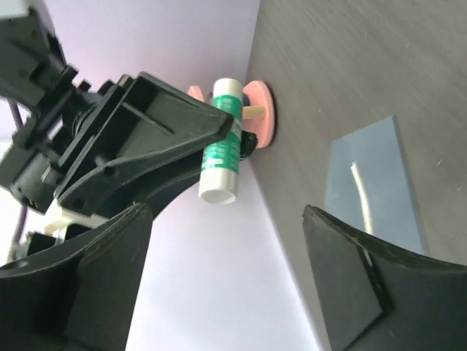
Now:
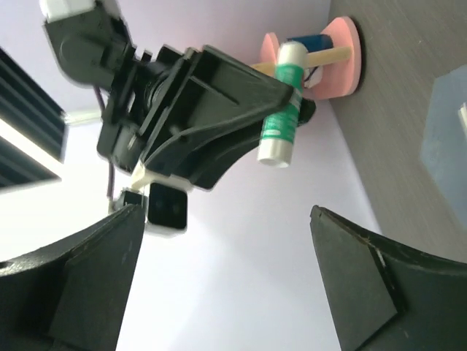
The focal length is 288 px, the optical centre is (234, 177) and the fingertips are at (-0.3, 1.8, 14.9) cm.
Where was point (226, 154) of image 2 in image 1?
[160, 192]
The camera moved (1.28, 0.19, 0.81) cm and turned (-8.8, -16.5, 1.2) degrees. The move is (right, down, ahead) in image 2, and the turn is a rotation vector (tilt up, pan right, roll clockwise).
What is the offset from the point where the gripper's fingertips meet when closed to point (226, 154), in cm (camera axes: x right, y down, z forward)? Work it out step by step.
Match in image 1: (160, 192)
Lens distortion: small
Corrected for the turn = (160, 192) rotated by (8.8, 16.5, -1.2) degrees = (244, 148)
Parallax in x = 244 - 226 = 18 px
Pixels from centre = 244 - 234 = 10 px
Depth = (focal length × move right - pixels from centre × move ahead) / parallax = (288 × 1.28 - 10 × 0.81) / 18 = (368.64 - 8.1) / 18 = 360.54 / 18 = 20.0 cm
Right of the camera = (x - centre x) × depth / focal length = (226 - 234) × 20.0 / 288 = -0.6 cm
Down from the camera = (y - centre y) × depth / focal length = (154 - 177) × 20.0 / 288 = -1.6 cm
Offset = (right, down, depth) - fingertips = (-0.6, -1.6, 20.0) - (-0.3, 1.8, 14.9) = (-0.3, -3.4, 5.1) cm
Between the fingers? no
